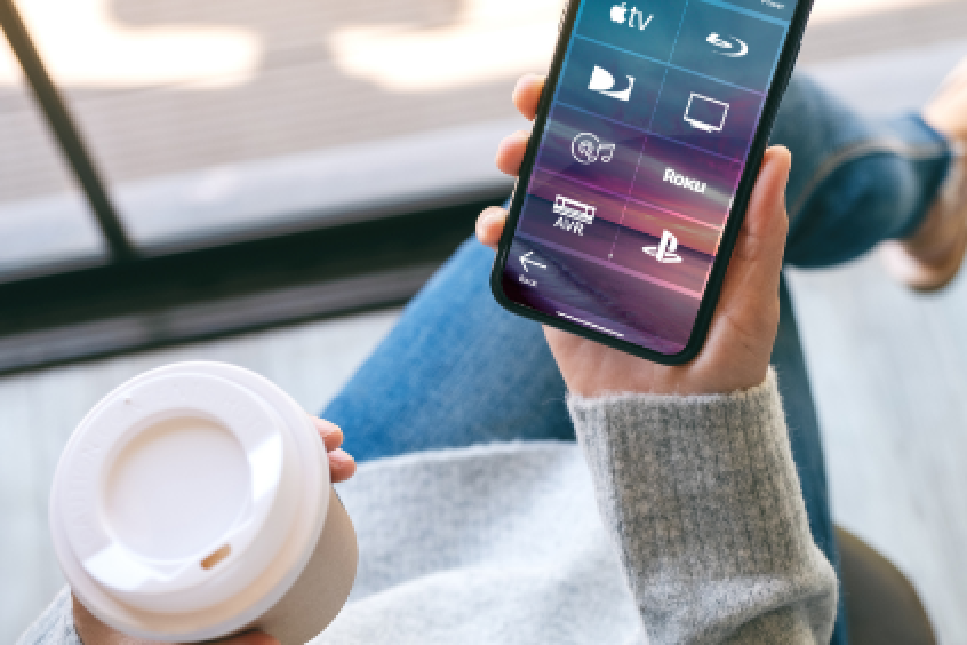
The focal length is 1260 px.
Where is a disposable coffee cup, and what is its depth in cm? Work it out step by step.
Position in the image: (202, 511)
Endpoints: (69, 442), (350, 586)
Size in the image = sqrt((350 - 69)**2 + (586 - 442)**2) = 316 px
True size ~ 8.3 cm
Depth = focal length * true size / size in the image = 1260 * 8.3 / 316 = 33.1 cm
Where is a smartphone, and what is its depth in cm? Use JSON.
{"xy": [652, 117], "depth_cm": 42.1}
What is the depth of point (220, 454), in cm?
33.4
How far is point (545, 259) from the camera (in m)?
0.437
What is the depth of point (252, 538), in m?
0.320
